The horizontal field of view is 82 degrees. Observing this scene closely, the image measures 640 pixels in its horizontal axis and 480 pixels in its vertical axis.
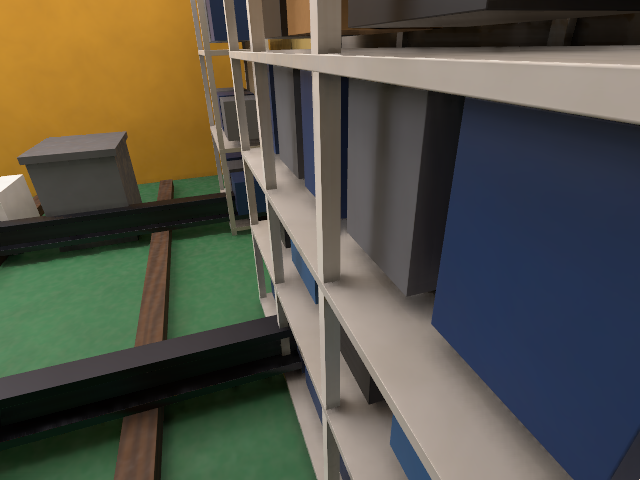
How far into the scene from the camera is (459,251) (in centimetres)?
45.6

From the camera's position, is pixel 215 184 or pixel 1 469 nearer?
pixel 1 469

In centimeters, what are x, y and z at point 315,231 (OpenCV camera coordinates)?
(-1.1, -2.1, 92.0)

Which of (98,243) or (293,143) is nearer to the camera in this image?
(293,143)

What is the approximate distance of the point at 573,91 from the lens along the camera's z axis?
0.187m

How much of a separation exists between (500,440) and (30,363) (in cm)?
204.2

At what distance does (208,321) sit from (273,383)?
0.567 m

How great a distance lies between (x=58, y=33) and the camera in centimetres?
320.9

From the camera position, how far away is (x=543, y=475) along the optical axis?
15.42 inches

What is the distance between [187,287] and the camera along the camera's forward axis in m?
2.222

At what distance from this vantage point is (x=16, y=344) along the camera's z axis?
1820mm

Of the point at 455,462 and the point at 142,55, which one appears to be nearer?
the point at 455,462

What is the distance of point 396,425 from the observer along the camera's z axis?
71.7 centimetres

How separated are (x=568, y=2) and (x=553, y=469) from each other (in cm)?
50.2

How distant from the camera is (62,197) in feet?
8.190

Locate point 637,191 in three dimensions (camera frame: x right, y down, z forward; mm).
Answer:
(222, -34, 257)

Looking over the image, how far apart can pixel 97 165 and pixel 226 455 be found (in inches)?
82.25

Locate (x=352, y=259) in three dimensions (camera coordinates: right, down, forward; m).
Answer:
(0.070, 0.042, 0.796)

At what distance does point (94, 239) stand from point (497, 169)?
2822 millimetres

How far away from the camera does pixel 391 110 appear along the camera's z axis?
553 millimetres

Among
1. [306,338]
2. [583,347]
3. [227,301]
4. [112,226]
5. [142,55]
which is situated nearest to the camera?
[583,347]

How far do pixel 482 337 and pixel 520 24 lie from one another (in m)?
0.671

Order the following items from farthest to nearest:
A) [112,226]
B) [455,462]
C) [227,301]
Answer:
[112,226] > [227,301] > [455,462]
